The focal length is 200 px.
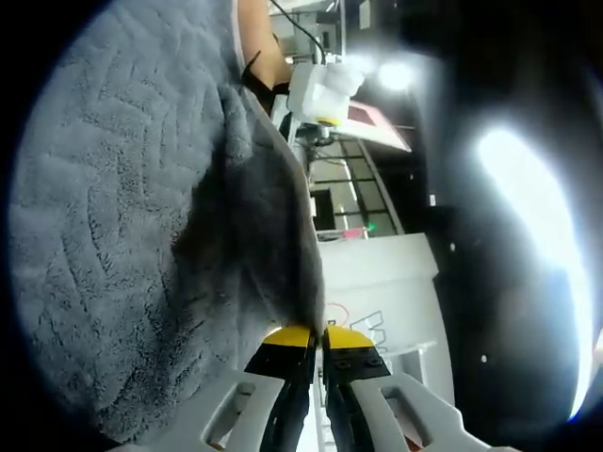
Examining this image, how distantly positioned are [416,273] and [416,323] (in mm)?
720

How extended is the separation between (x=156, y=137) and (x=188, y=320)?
96mm

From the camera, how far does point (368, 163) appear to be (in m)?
4.82

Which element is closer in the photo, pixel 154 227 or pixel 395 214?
pixel 154 227

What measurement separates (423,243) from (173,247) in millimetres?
3225

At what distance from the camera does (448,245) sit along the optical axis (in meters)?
2.31

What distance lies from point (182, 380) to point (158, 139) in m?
0.12

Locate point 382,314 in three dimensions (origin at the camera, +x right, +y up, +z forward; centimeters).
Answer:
(93.6, -108.4, 245.8)

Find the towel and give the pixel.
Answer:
(123, 217)

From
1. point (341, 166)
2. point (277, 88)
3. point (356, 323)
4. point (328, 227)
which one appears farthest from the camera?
point (341, 166)

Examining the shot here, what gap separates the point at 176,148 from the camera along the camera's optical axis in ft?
0.27

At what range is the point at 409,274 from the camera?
254.0 centimetres

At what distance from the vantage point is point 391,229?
373.2 cm

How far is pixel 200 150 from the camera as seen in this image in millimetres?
103

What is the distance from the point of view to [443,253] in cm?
242.5

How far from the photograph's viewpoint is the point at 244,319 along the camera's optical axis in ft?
0.47

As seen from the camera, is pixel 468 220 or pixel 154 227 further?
pixel 468 220

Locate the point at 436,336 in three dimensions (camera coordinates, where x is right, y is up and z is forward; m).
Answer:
(1.750, -1.450, 2.162)
